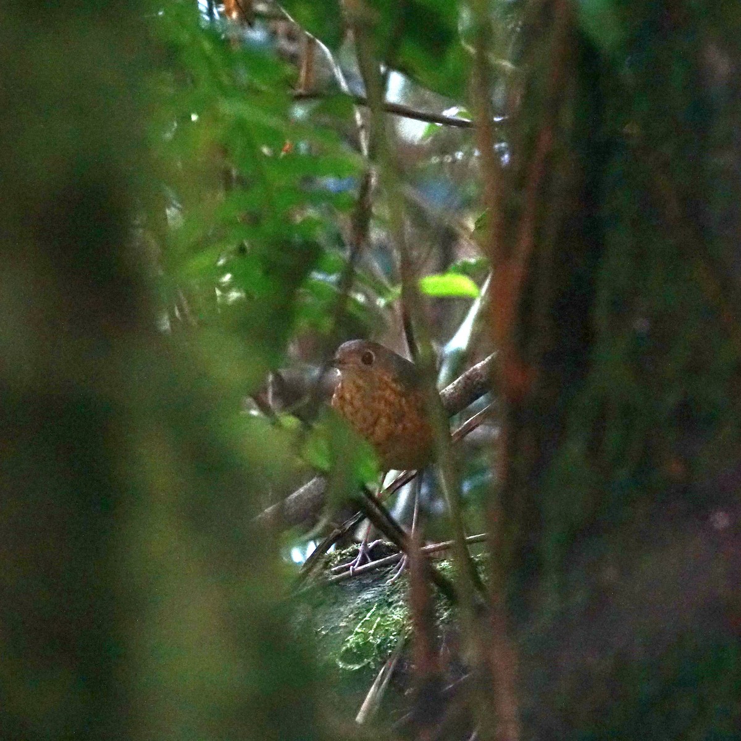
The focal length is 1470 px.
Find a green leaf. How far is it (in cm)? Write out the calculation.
Position in the image: (449, 286)
Endpoints: (419, 283), (478, 288)
Apparent size = √((478 − 419)² + (288 − 283)²) = 59 px
True size ≈ 4.8 cm
Distance = focal length × true size / apparent size = 1470 × 4.8 / 59 = 119.6 cm
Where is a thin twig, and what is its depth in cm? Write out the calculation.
Position in the image: (403, 110)
Endpoints: (295, 92), (502, 121)
Apparent size = √((502 − 295)² + (121 − 92)²) = 209 px
True size ≈ 13.5 cm
Distance = focal length × true size / apparent size = 1470 × 13.5 / 209 = 95.0 cm
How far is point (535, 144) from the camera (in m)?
0.68
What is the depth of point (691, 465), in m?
0.66
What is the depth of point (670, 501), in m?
0.67
